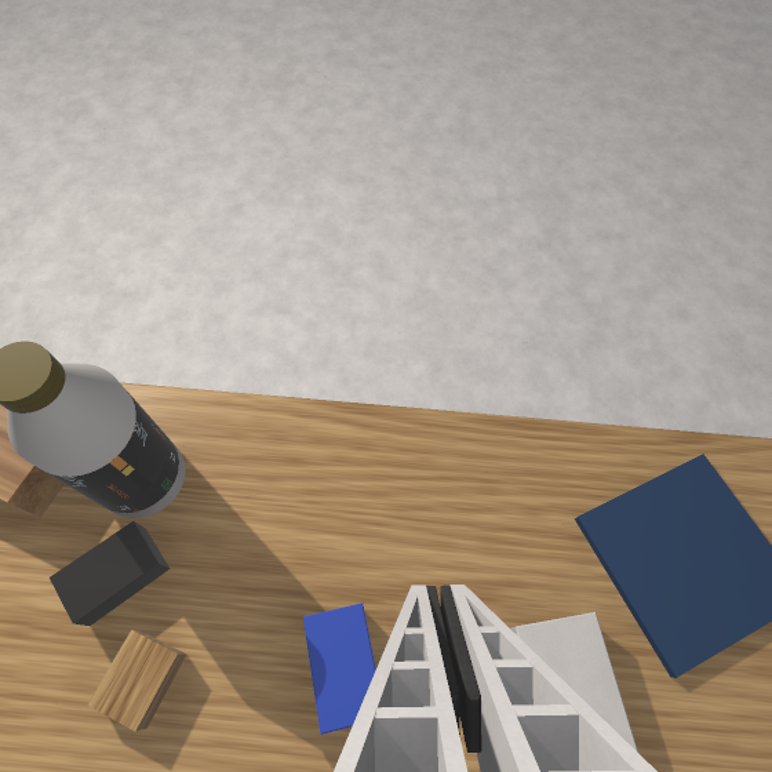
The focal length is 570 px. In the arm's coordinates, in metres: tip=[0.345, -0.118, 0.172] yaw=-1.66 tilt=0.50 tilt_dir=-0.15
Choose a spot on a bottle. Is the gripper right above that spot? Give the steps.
Bottle: at (87, 432)
Where the gripper would land: (394, 645)
Error right in the picture ≈ -0.152 m
Error up in the picture ≈ 0.093 m
Picture right, in the arm's axes = (cos(yaw), sin(yaw)) = (cos(-1.66), sin(-1.66)) = (-0.089, -0.996)
Picture up, in the arm's axes = (-sin(yaw), cos(yaw)) = (0.996, -0.089)
Move = error right · picture right + error up · picture up = -0.152 · (-0.089, -0.996) + 0.093 · (0.996, -0.089) = (0.106, 0.143) m
Goal = tip + move = (0.345, -0.118) + (0.106, 0.143) = (0.451, 0.025) m
Length of the move = √(0.106² + 0.143²) = 0.178 m
Lined up (within 0.02 m)? 0.178 ≥ 0.02, so no
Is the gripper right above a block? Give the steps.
Block: at (339, 663)
Where the gripper would land: (394, 645)
Error right in the picture ≈ -0.030 m
Error up in the picture ≈ -0.010 m
Picture right, in the arm's axes = (cos(yaw), sin(yaw)) = (cos(-1.66), sin(-1.66)) = (-0.089, -0.996)
Picture up, in the arm's axes = (-sin(yaw), cos(yaw)) = (0.996, -0.089)
Move = error right · picture right + error up · picture up = -0.030 · (-0.089, -0.996) + (-0.010) · (0.996, -0.089) = (-0.007, 0.031) m
Goal = tip + move = (0.345, -0.118) + (-0.007, 0.031) = (0.338, -0.087) m
Length of the move = √((-0.007)² + 0.031²) = 0.032 m
Lined up (within 0.02 m)? 0.032 ≥ 0.02, so no
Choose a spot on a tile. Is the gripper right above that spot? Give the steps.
Tile: at (685, 563)
Where the gripper would land: (394, 645)
Error right in the picture ≈ 0.189 m
Error up in the picture ≈ 0.046 m
Picture right, in the arm's axes = (cos(yaw), sin(yaw)) = (cos(-1.66), sin(-1.66)) = (-0.089, -0.996)
Picture up, in the arm's axes = (-sin(yaw), cos(yaw)) = (0.996, -0.089)
Move = error right · picture right + error up · picture up = 0.189 · (-0.089, -0.996) + 0.046 · (0.996, -0.089) = (0.029, -0.192) m
Goal = tip + move = (0.345, -0.118) + (0.029, -0.192) = (0.374, -0.310) m
Length of the move = √(0.029² + (-0.192)²) = 0.194 m
Lined up (within 0.02 m)? 0.194 ≥ 0.02, so no
